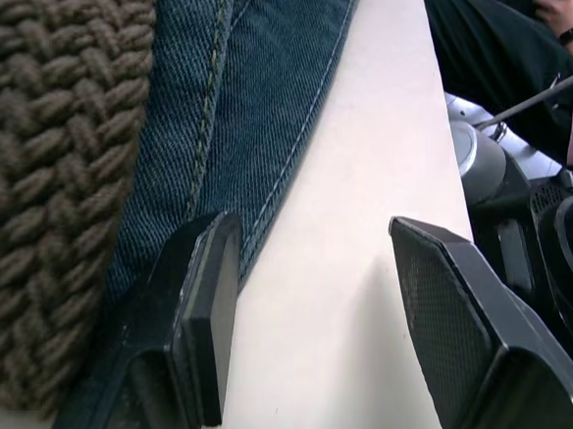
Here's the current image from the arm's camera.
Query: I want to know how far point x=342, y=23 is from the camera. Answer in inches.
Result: 6.3 inches
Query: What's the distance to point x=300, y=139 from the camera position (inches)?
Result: 4.9 inches
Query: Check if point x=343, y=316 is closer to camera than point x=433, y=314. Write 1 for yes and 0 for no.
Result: 0
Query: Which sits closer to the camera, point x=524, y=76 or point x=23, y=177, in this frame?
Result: Point x=23, y=177
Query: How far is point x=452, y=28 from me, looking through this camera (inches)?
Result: 26.3 inches
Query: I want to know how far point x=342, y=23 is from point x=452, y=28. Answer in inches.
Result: 24.7 inches
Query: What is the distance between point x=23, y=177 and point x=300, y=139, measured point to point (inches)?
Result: 3.3 inches
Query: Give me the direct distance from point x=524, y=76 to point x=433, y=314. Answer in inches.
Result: 30.2 inches
